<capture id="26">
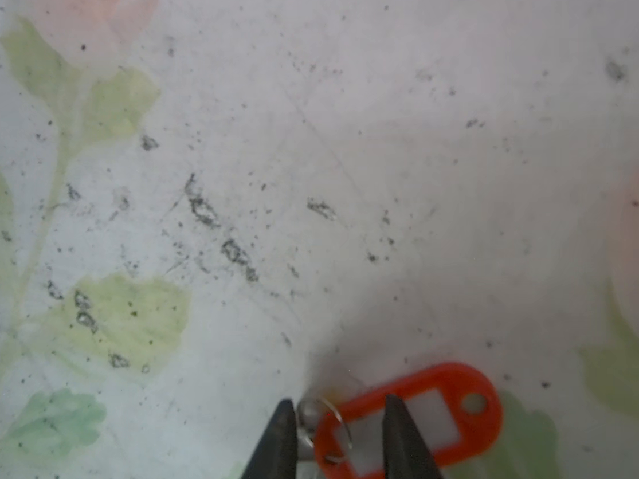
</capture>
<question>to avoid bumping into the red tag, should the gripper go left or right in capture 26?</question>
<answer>left</answer>
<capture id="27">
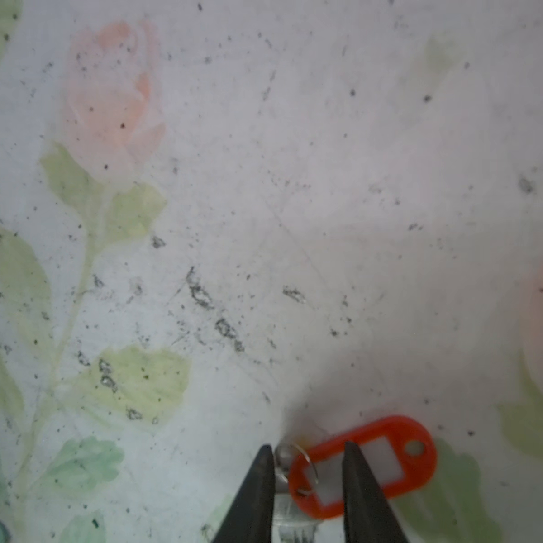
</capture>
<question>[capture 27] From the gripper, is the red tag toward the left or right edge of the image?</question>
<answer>right</answer>
